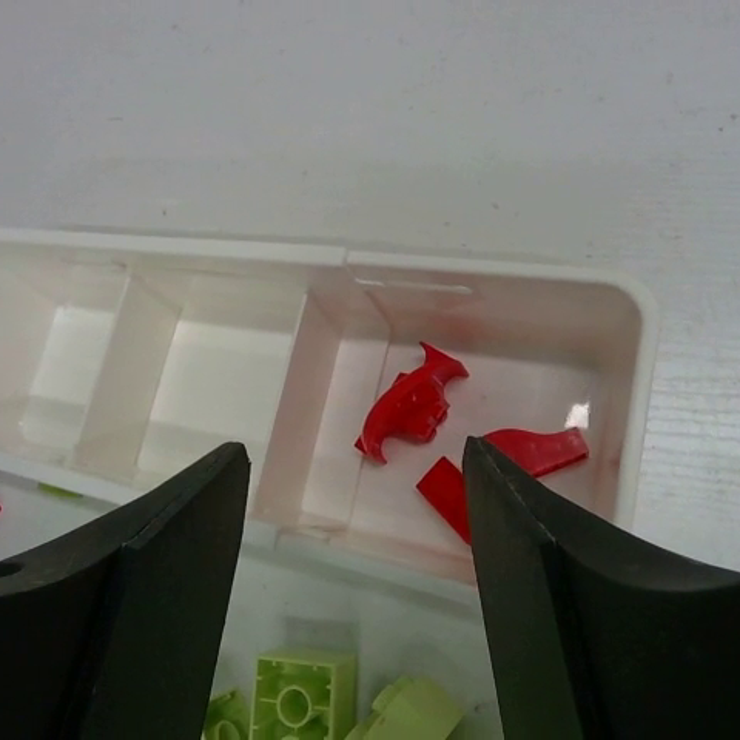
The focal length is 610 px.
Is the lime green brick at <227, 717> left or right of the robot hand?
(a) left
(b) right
a

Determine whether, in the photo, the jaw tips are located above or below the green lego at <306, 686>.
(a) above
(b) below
a

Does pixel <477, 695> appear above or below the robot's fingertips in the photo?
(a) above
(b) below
b

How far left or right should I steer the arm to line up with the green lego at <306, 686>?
1.9 centimeters to the left

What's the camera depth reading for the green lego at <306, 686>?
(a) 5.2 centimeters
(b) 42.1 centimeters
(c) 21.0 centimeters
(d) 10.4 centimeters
c

